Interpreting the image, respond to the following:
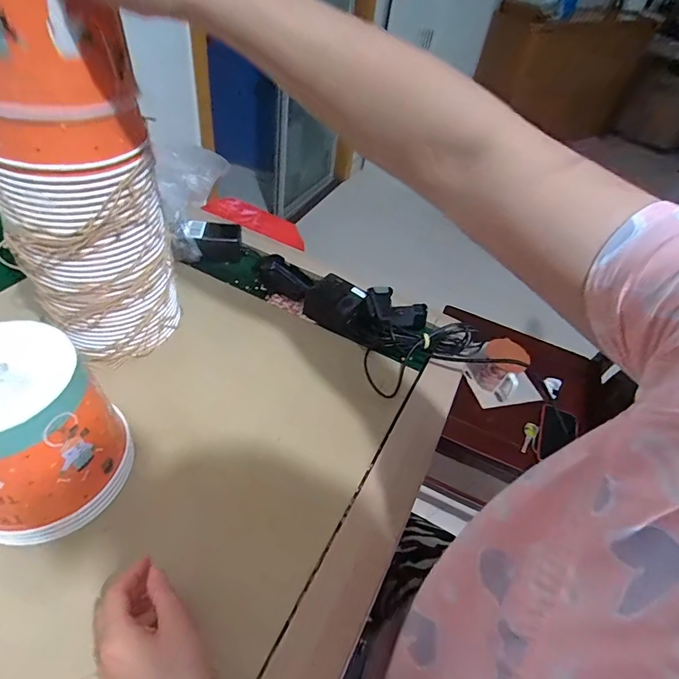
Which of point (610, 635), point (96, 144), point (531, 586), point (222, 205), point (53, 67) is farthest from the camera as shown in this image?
point (222, 205)

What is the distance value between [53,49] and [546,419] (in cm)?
108.1

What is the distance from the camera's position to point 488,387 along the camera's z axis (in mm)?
1069

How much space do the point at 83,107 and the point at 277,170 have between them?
2014 millimetres

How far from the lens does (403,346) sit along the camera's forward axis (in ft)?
2.128

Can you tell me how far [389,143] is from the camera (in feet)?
0.997

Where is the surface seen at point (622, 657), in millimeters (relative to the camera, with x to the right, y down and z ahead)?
(140, 159, 230)

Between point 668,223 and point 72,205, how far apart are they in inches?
18.84

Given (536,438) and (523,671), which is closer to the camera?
(523,671)

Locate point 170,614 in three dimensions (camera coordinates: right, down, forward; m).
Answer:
(-0.129, 0.207, 0.326)

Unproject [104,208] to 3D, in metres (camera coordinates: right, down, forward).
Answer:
(-0.243, -0.135, 0.438)

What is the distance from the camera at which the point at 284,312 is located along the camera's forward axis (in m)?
0.701

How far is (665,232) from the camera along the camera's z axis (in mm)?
240

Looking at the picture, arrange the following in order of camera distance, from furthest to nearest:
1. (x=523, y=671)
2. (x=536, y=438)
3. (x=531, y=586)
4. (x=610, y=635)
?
1. (x=536, y=438)
2. (x=531, y=586)
3. (x=523, y=671)
4. (x=610, y=635)

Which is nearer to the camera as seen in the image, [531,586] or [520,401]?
[531,586]

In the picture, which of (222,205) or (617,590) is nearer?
(617,590)

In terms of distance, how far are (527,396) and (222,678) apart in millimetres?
882

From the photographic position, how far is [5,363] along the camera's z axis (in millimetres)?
374

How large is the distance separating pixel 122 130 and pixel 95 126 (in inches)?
1.12

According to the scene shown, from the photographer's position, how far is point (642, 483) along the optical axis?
0.244 m

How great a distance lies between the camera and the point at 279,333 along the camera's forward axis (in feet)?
2.190

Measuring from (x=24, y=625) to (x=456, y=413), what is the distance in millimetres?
884

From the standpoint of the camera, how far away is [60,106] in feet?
1.201
